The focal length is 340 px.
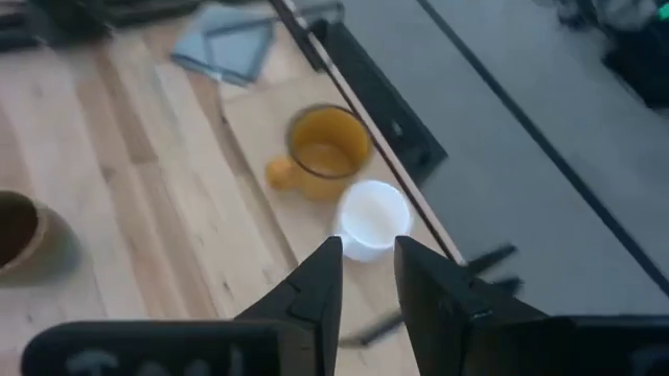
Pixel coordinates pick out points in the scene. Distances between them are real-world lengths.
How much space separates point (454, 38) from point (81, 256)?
2.349m

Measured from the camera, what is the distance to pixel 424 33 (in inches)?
85.41

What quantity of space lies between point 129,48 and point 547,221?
181.9 cm

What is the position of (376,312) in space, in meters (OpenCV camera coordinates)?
(0.055, 0.163, 0.448)

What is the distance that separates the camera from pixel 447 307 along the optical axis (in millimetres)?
67

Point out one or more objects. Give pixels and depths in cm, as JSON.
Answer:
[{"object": "yellow mug", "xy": [326, 147], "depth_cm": 51.7}, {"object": "white mug", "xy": [373, 215], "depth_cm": 41.8}]

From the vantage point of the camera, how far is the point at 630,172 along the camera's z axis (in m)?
1.931

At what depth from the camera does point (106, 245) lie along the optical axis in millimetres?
468

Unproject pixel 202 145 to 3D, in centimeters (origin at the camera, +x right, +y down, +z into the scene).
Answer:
(-22.1, -7.3, 56.1)

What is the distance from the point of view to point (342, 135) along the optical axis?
48.6 cm

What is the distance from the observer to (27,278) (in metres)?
0.376

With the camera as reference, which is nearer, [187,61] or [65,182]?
[65,182]

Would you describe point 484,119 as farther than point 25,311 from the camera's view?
Yes

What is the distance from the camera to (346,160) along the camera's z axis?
50.3 cm

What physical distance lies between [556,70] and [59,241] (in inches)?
106.68

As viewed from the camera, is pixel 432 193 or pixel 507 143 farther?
pixel 507 143

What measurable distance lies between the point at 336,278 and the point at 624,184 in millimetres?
2424

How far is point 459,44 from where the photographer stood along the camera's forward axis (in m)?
2.190
